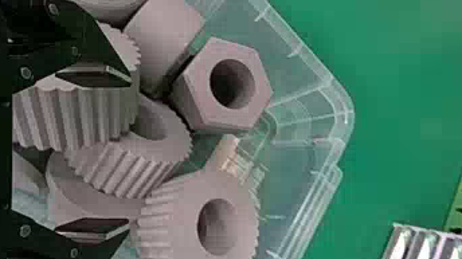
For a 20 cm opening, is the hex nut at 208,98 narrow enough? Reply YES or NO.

YES.

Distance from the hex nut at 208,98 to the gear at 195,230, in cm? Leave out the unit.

12.2

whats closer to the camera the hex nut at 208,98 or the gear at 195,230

gear

